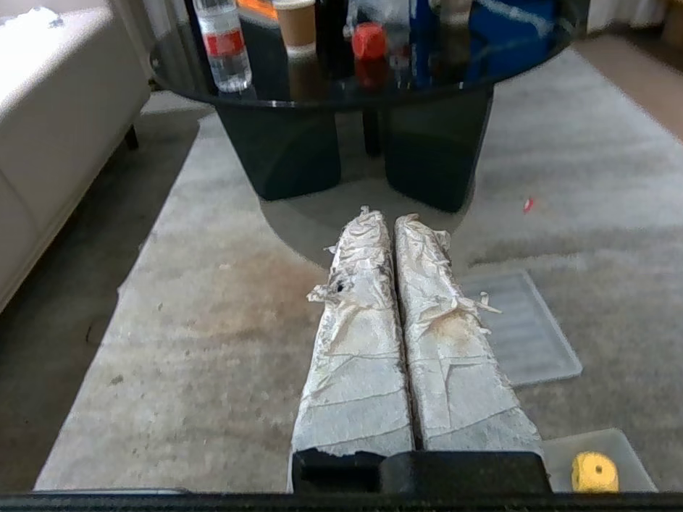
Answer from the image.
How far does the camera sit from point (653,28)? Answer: 2.116 m
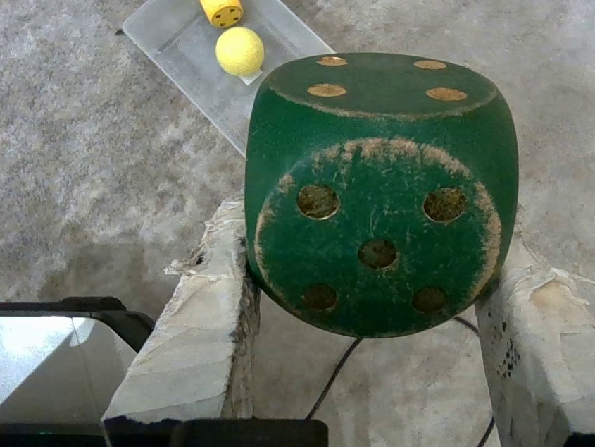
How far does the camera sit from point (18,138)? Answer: 0.705 m
